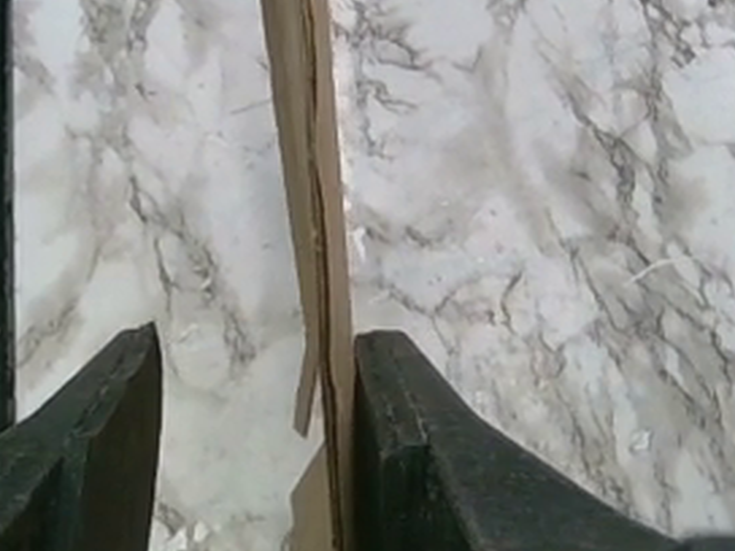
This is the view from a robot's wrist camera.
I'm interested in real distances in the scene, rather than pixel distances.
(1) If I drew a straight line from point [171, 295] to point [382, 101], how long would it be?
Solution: approximately 0.15 meters
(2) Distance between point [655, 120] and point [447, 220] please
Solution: approximately 0.11 meters
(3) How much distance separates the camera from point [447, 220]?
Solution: approximately 0.51 meters
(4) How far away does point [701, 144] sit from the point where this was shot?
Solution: approximately 0.51 meters
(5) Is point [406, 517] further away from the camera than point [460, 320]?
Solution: nope
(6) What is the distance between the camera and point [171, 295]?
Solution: approximately 0.52 meters
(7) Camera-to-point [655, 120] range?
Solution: approximately 0.52 meters
